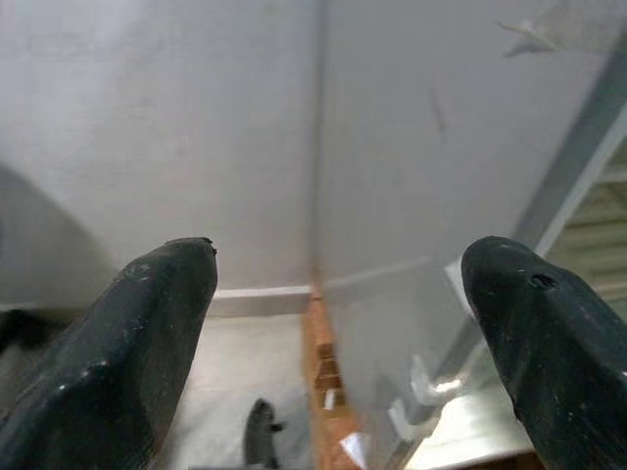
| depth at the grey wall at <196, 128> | 24.3in |
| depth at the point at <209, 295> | 4.0in |
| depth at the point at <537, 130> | 6.2in |
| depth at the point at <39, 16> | 19.4in |
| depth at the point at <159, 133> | 24.3in |
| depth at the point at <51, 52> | 20.6in |
